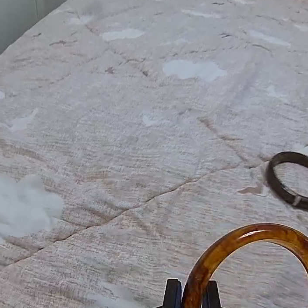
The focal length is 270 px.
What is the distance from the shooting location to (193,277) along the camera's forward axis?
0.334ft

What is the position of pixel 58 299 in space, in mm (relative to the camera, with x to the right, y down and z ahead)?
(-75, 102, 169)

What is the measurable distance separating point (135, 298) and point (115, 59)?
16.36 inches

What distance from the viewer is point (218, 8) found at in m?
0.861

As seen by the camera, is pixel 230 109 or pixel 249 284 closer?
pixel 249 284

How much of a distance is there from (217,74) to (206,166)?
22.1 centimetres

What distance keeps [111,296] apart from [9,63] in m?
0.568

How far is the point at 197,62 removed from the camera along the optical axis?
0.452 meters

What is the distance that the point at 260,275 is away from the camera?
17.7 cm

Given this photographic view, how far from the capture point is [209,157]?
0.263m

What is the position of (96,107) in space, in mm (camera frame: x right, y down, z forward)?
(-73, -60, 335)

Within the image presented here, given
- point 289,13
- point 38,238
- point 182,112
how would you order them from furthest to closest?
point 289,13, point 182,112, point 38,238

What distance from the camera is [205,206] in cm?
22.1

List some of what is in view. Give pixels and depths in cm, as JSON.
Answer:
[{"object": "pink bedspread", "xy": [97, 130], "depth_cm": 29.6}]

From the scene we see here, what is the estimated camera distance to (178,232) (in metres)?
0.206

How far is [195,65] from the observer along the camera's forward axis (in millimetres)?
440

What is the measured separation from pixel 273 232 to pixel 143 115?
0.772 feet

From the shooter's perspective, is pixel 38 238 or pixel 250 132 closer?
pixel 38 238
